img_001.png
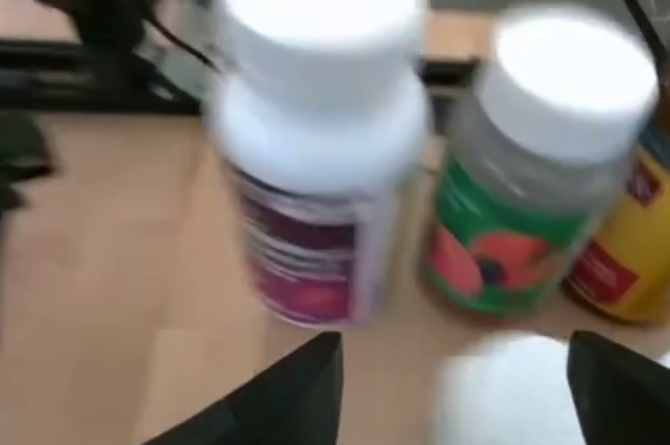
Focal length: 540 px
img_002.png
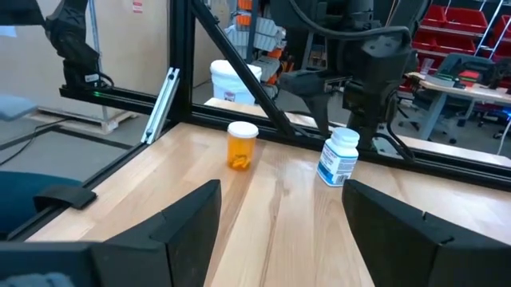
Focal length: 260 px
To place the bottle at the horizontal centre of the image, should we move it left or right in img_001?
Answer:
Left.
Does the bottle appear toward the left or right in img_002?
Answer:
Right.
